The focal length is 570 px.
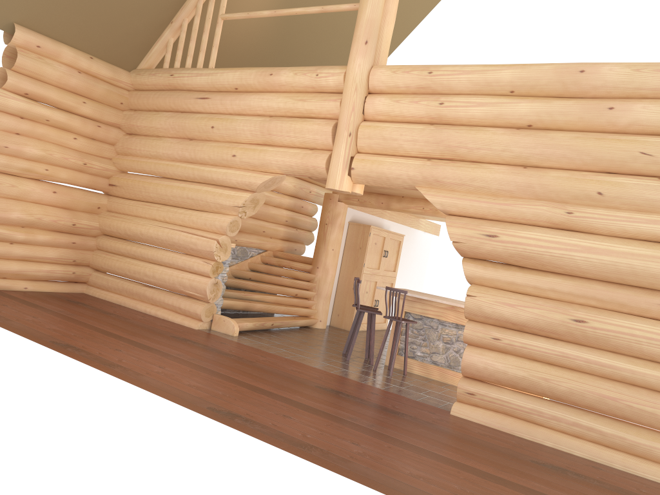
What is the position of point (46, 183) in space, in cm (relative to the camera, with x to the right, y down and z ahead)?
(-509, -115, 1025)

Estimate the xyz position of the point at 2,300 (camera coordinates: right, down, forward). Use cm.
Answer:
(-511, 82, 893)

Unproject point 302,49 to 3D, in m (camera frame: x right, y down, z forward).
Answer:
(-0.63, -4.59, 13.24)

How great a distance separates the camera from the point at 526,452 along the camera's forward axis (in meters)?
6.04

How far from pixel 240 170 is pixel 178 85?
7.70ft

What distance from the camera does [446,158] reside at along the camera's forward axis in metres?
7.67

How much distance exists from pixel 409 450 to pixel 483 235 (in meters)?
2.92

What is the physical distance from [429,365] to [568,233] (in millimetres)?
3396

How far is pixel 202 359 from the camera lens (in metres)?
7.46

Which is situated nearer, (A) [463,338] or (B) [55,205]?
(A) [463,338]

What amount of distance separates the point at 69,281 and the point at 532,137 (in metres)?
8.69

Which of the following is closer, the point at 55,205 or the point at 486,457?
the point at 486,457

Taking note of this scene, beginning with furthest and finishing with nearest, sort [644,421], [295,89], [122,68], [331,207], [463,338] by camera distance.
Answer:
[331,207]
[122,68]
[295,89]
[463,338]
[644,421]

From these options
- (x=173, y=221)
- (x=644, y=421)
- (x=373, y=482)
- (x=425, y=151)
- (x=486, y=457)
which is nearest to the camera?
(x=373, y=482)

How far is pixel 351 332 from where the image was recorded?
32.3 ft

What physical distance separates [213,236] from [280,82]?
276cm

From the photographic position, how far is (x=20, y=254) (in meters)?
9.94

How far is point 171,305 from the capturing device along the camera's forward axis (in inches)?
390

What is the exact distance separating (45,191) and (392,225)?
27.0 ft

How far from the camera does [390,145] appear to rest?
8.02 metres

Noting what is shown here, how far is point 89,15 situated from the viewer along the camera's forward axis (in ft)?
32.3

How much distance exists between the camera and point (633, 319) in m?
6.26

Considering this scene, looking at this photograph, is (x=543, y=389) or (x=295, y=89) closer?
(x=543, y=389)
